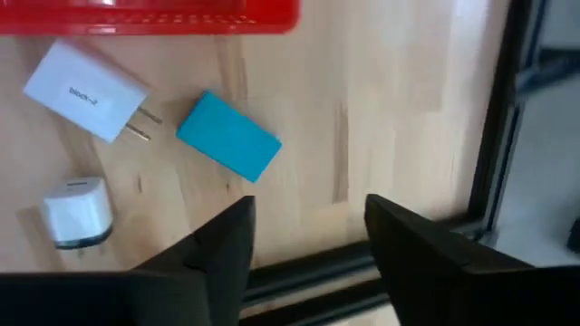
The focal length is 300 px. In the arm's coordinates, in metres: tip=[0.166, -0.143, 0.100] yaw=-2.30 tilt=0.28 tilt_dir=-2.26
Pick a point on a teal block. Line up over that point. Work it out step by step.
Teal block: pixel (229, 136)
Spot straight below the gripper: (263, 137)
Error right in the image ≈ -0.023 m
Error up in the image ≈ 0.003 m
Image right, in the arm's axes = (cos(yaw), sin(yaw)) = (cos(-2.30), sin(-2.30)) = (-0.666, -0.746)
Image up, in the arm's axes = (-sin(yaw), cos(yaw)) = (0.746, -0.666)
Move = error right * image right + error up * image up = -0.023 * (-0.666, -0.746) + 0.003 * (0.746, -0.666) = (0.018, 0.015) m
New position = tip + move = (0.166, -0.143) + (0.018, 0.015) = (0.184, -0.128) m
Length of the move = sqrt(0.018^2 + 0.015^2) = 0.023 m
Lined up to begin with (within 0.02 m)? 0.023 >= 0.02, so no
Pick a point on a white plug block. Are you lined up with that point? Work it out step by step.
White plug block: pixel (85, 91)
Spot straight below the gripper: (263, 137)
Error right in the image ≈ -0.098 m
Error up in the image ≈ 0.036 m
Image right, in the arm's axes = (cos(yaw), sin(yaw)) = (cos(-2.30), sin(-2.30)) = (-0.666, -0.746)
Image up, in the arm's axes = (-sin(yaw), cos(yaw)) = (0.746, -0.666)
Move = error right * image right + error up * image up = -0.098 * (-0.666, -0.746) + 0.036 * (0.746, -0.666) = (0.092, 0.049) m
New position = tip + move = (0.166, -0.143) + (0.092, 0.049) = (0.258, -0.094) m
Length of the move = sqrt(0.092^2 + 0.049^2) = 0.104 m
Lined up (within 0.02 m)? 0.104 >= 0.02, so no
